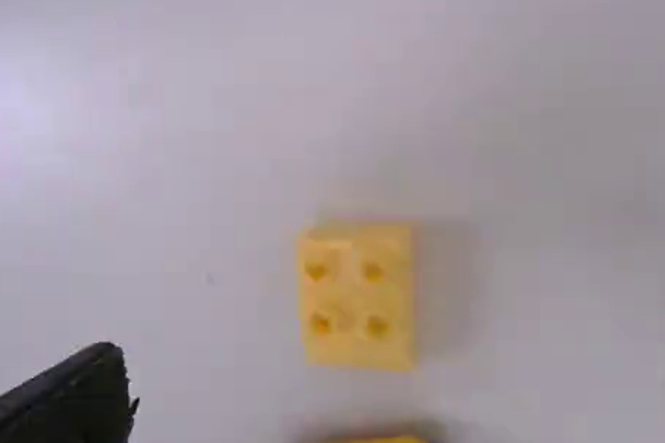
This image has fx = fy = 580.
Prompt: Which way to the small yellow block from the tool tip, left or right?
Response: left

Prompt: Project the fingertip-to-small yellow block vector onto the approach axis: how long is it?
Response: 0.064 m

